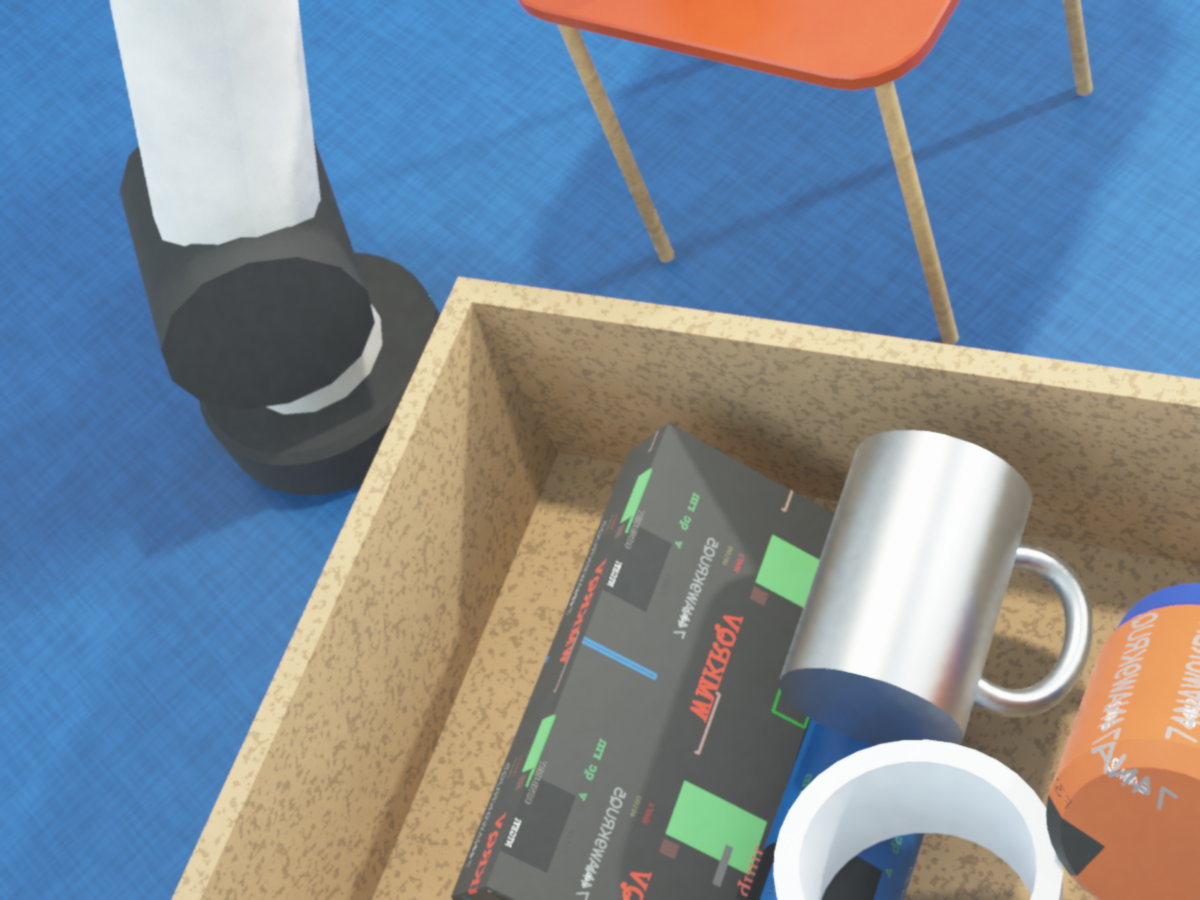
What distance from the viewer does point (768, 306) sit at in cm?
94.6

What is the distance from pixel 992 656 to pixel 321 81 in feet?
1.655

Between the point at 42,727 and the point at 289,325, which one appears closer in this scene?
the point at 289,325

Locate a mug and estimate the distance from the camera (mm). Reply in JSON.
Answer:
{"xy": [923, 596], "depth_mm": 707}

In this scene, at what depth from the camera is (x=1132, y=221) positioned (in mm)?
913

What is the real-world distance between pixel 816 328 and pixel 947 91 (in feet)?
0.818

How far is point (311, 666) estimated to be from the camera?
0.771 metres

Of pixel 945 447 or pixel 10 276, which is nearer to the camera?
pixel 945 447

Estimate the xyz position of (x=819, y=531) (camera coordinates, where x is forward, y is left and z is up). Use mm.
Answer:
(822, -87, -32)

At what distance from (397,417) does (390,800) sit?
6.18 inches

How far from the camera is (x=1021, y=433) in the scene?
0.776 meters

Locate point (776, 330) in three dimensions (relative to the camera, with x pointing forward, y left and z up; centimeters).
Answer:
(78.7, -6.7, 4.5)

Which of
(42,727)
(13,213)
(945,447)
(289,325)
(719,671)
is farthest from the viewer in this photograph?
(13,213)

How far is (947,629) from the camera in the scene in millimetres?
705

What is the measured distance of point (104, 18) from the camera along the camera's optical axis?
119.1cm

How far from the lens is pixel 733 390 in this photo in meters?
0.826

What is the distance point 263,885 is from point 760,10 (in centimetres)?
37.4

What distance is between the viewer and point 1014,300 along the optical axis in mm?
909
